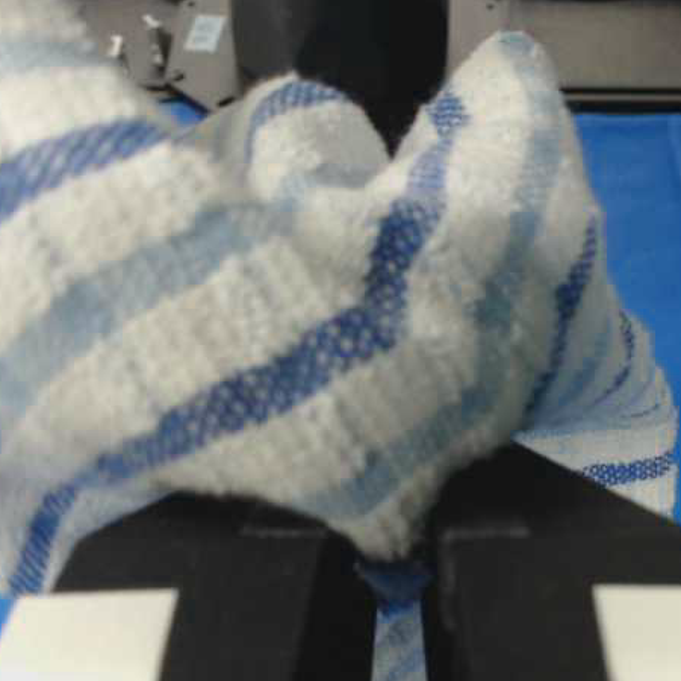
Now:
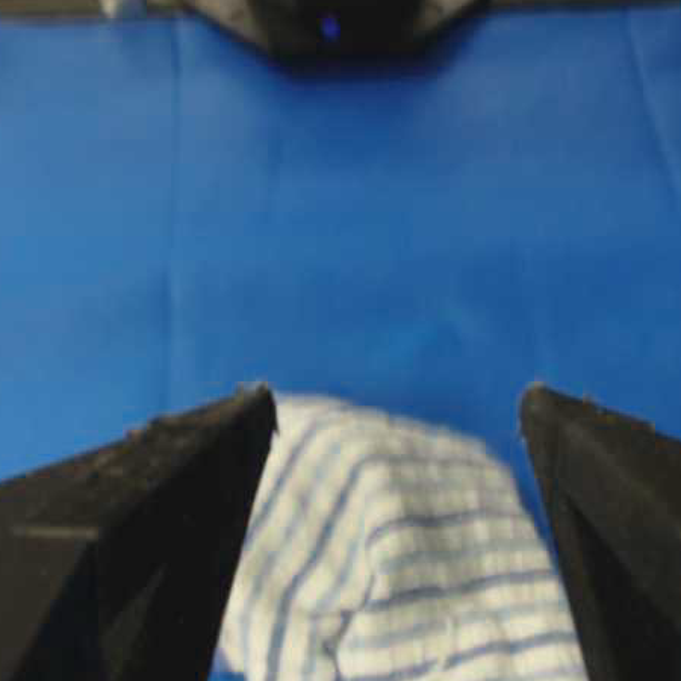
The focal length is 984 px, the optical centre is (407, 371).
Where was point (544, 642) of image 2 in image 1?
out of view
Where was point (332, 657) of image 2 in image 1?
out of view
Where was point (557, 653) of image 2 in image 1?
out of view
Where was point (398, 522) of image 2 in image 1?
out of view
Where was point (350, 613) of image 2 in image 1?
out of view
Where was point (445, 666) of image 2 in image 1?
out of view
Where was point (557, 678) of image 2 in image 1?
out of view
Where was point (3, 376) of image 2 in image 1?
out of view
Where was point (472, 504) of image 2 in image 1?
out of view
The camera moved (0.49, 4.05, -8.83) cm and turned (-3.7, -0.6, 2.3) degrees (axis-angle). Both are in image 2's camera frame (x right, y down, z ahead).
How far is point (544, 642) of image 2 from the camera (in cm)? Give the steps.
Same point in image 1: out of view, so can't triangulate
Estimated depth ≈ 37.9 cm
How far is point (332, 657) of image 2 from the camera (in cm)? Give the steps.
Same point in image 1: out of view, so can't triangulate
Estimated depth ≈ 38.1 cm
